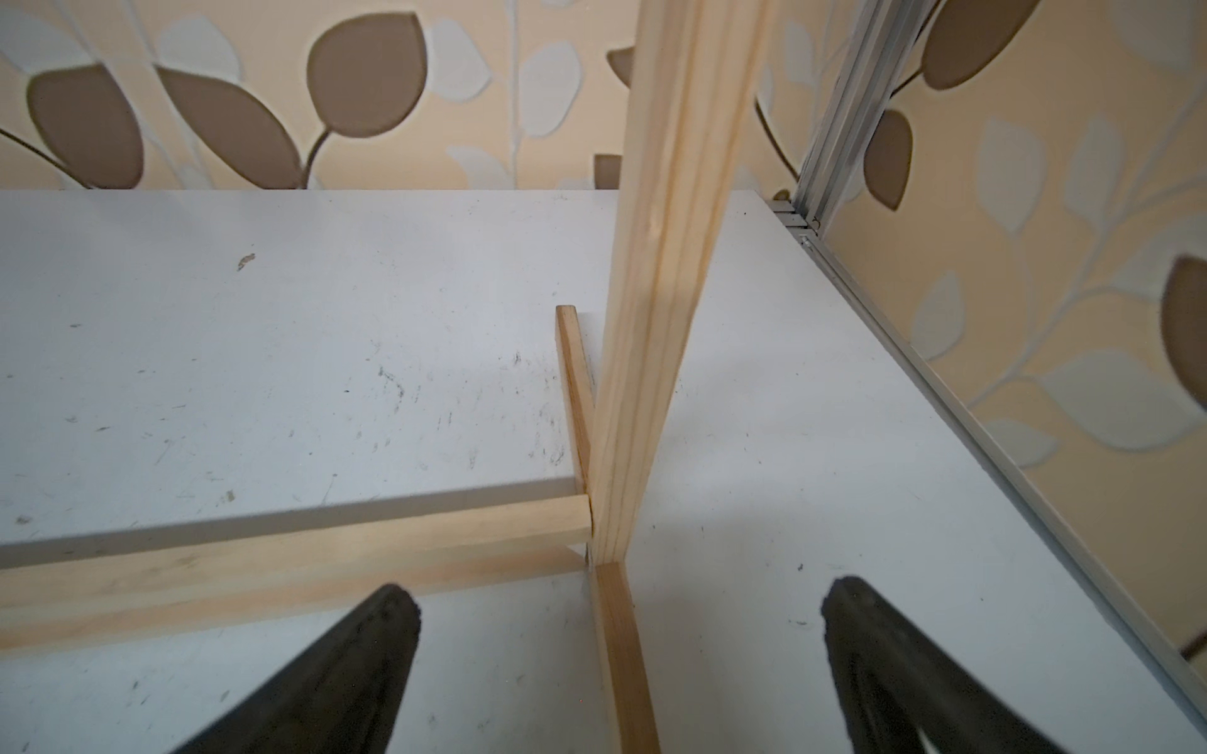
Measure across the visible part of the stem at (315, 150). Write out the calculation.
Real span ≈ 5.6 cm
Edge pixels: (299, 188), (326, 128)
Span in pixels = √((326 - 299)² + (188 - 128)²) = 66 px
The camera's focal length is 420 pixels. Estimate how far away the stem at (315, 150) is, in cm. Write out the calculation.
Distance from the camera = focal length · real span / span in pixels = 420 · 5.6 / 66 = 35.6 cm
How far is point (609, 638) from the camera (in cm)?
14.9
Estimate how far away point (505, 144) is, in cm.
36.9
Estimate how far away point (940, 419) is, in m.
0.261
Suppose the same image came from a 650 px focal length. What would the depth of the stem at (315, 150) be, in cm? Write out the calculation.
Distance from the camera = focal length · real span / span in pixels = 650 · 5.6 / 66 = 55.2 cm
